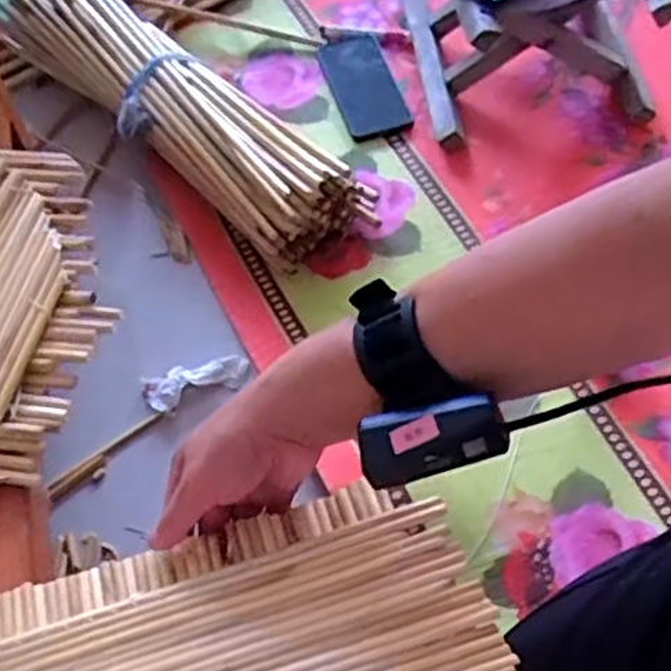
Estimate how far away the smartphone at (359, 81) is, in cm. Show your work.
Edge pixels: (336, 32), (382, 137)
Physical span across the line of sight ≈ 13.9 cm
Apparent span = √((382 - 336)² + (137 - 32)²) = 115 px
Focal length ≈ 790 px
Distance from the camera = focal length × physical span / apparent span = 790 × 13.9 / 115 = 95.5 cm
